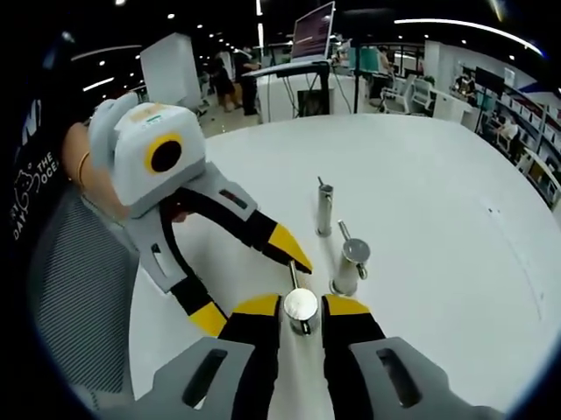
How far apart are pixel <246, 119> and pixel <322, 123> in real space, point to point?
300.4 cm

Find which of pixel <407, 95> and pixel <429, 207> lies farther from the camera.
pixel <407, 95>

What's the camera's distance to pixel <292, 201>?
25.0 cm

